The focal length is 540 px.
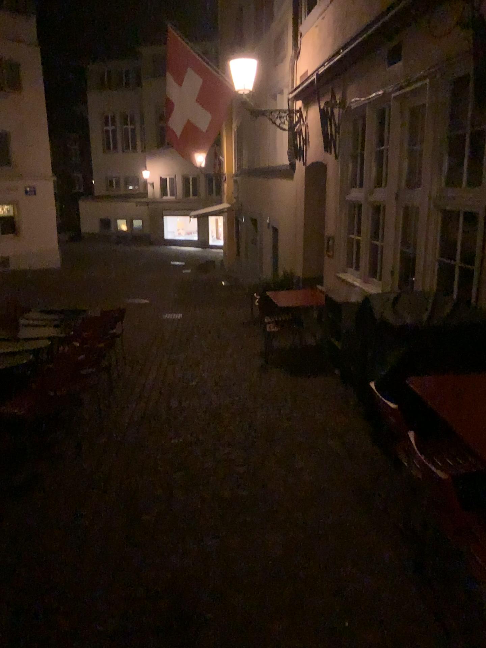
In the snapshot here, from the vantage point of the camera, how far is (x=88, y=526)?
2.93m

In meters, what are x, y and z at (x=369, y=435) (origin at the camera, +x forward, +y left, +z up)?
(4.04, -0.96, -0.89)

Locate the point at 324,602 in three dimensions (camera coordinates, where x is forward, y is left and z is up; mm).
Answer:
(2254, -343, -1195)

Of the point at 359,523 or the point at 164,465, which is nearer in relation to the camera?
the point at 359,523

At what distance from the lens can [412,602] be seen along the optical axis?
2232mm

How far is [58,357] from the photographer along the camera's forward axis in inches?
145

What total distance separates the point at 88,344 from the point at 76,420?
0.63 m

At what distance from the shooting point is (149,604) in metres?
2.26

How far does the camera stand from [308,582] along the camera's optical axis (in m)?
2.38

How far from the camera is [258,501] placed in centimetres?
311

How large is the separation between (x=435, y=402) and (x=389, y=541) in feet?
2.43

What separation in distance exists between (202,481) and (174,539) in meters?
0.64

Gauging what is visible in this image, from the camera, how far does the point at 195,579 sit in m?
2.43

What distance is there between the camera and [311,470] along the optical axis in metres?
3.49

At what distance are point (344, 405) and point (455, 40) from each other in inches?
122

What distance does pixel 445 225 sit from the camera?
15.2 feet

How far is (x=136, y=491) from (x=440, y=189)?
137 inches

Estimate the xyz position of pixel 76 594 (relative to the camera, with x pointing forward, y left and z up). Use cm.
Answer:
(236, 73, -122)

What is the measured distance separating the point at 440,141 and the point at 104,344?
339 cm
